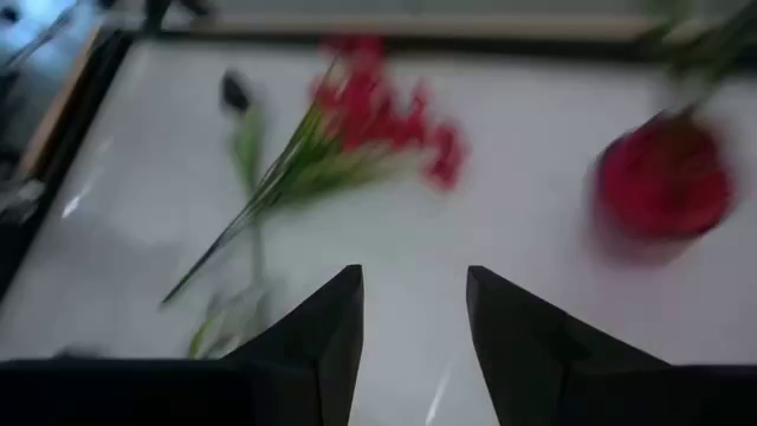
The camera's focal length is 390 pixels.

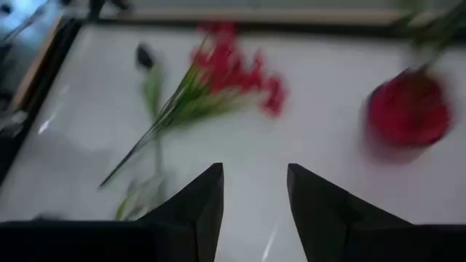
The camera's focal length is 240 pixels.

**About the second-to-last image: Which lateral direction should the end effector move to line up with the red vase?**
right

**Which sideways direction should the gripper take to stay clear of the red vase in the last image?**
left

